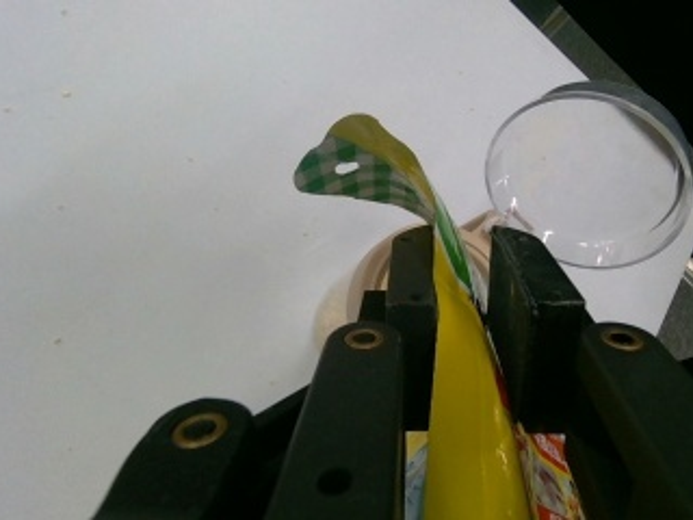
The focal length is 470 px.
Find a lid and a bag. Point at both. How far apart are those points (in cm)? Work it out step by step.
Lid: at (585, 172), depth ≈ 18.9 cm
Bag: at (466, 412), depth ≈ 8.0 cm
Gap across the image ≈ 8.6 cm
Depth gap = 18.9 − 8.0 = 10.9 cm
Distance = √(gap across the image² + depth gap²) = √(8.6² + 10.9²) = 13.9 cm
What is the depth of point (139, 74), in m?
0.271
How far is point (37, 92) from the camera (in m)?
0.249
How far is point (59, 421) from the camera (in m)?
0.218
